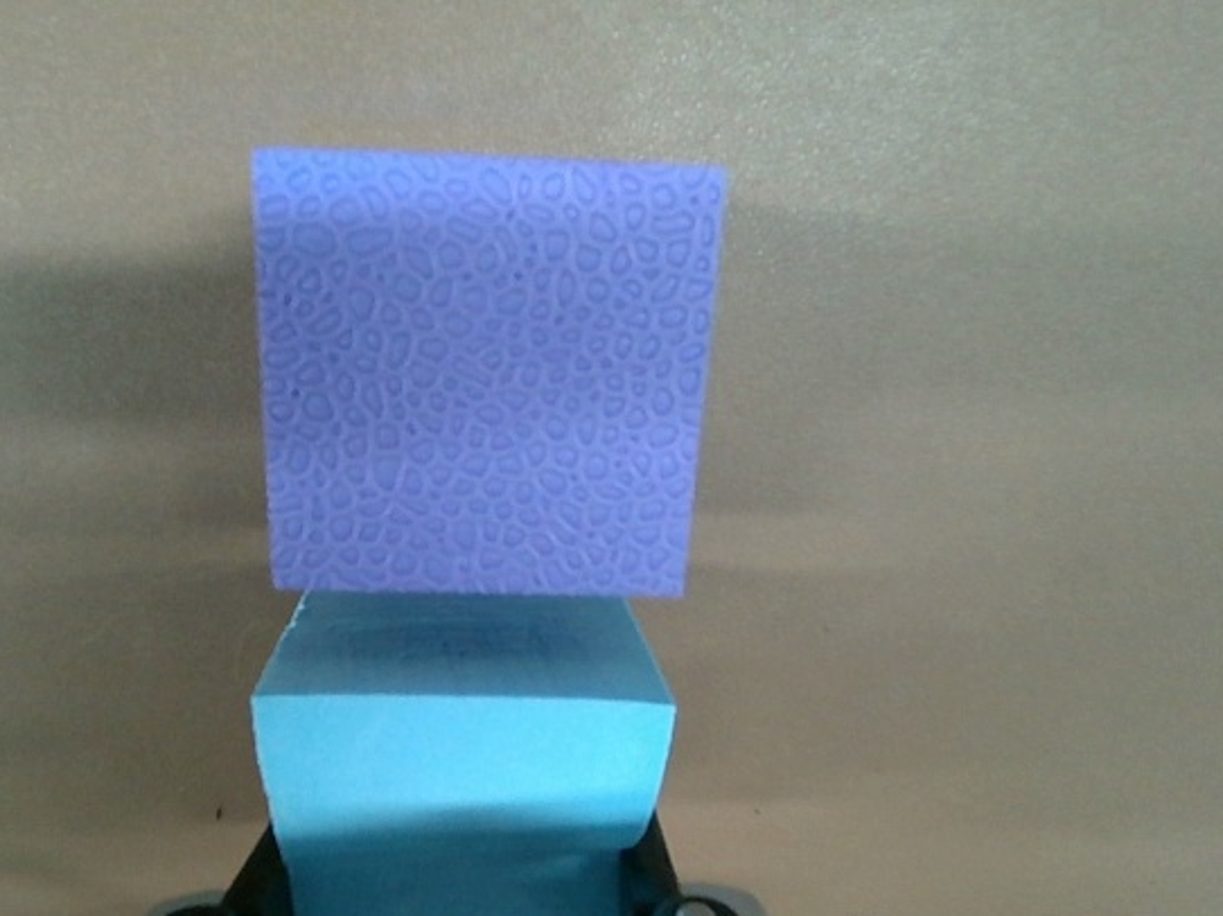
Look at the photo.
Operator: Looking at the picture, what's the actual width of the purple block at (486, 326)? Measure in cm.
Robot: Close to 5.6 centimeters.
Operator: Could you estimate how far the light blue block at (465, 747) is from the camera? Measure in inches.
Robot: 5.0 inches from the camera.
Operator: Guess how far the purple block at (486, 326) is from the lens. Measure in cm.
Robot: The depth is 10.9 centimeters.
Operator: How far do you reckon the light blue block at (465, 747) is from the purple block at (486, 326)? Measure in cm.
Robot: approx 6.0 centimeters
